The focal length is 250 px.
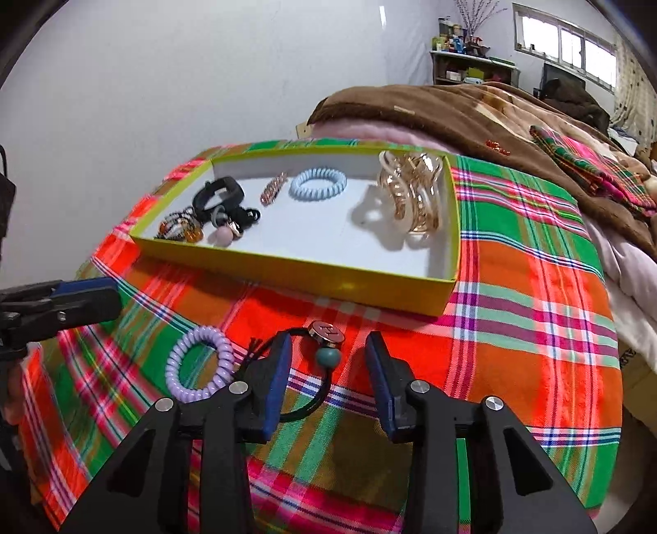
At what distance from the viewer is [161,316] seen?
165mm

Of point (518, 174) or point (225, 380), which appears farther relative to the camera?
point (518, 174)

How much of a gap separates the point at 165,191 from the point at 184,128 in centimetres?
63.4

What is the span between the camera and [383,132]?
0.373m

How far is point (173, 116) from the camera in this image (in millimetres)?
648

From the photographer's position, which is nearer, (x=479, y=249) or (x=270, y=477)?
(x=270, y=477)

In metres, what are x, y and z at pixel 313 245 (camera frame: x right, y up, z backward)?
(-0.010, 0.022, -0.184)

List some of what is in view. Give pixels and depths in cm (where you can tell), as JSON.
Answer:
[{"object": "purple spiral hair tie", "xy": [199, 364]}, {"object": "yellow-green box", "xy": [312, 273], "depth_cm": 13.7}, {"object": "blue spiral hair tie", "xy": [318, 184]}, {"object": "teal bead", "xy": [329, 355], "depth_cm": 12.1}]

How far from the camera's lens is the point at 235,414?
2.59 inches

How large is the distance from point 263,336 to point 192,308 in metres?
0.065

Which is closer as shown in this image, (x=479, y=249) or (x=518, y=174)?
(x=479, y=249)

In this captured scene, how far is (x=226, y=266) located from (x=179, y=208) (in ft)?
0.496

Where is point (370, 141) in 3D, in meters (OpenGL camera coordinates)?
(0.058, 0.177, -0.296)

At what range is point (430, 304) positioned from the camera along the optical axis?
0.125 m

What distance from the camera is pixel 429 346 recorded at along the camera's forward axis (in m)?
0.122

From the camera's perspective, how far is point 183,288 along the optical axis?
179 millimetres

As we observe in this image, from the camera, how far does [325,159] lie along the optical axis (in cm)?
23.9

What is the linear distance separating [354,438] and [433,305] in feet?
0.258
